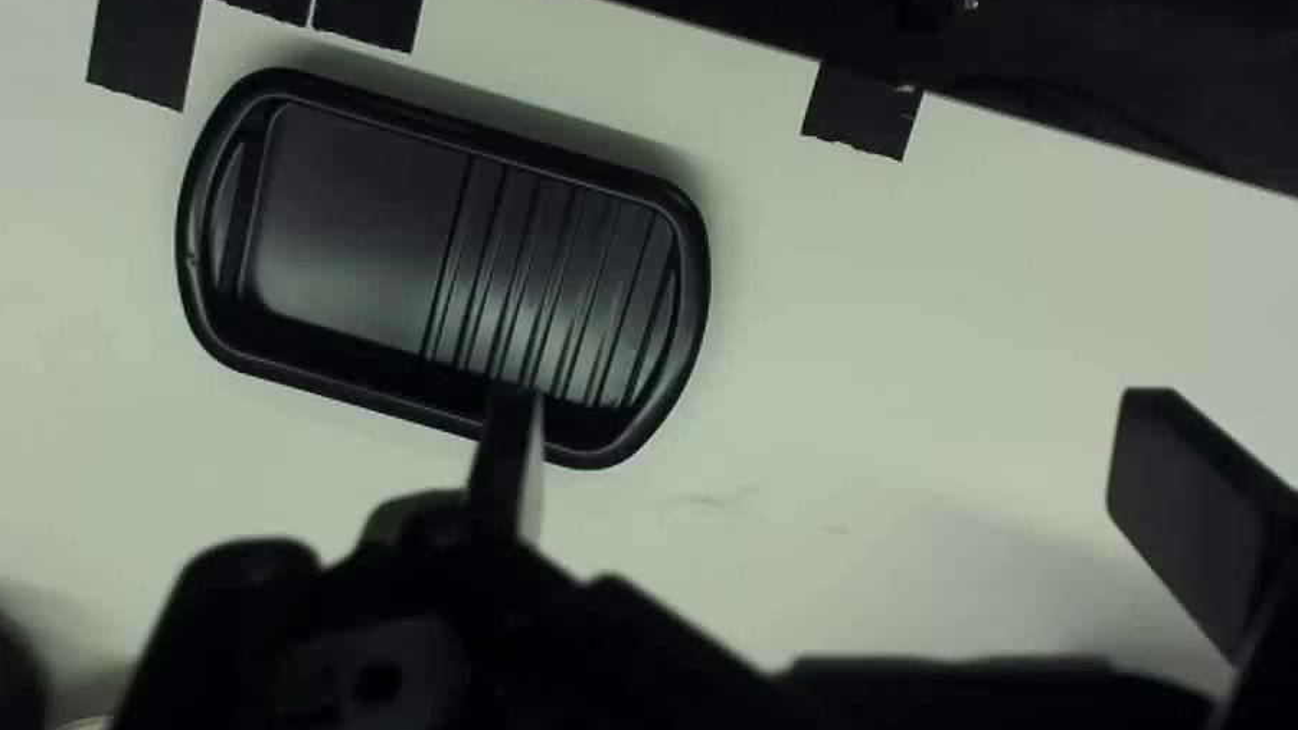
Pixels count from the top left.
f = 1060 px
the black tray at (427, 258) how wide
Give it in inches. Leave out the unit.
5.9

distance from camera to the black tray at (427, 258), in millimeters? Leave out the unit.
533

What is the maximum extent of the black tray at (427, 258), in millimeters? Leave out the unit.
261

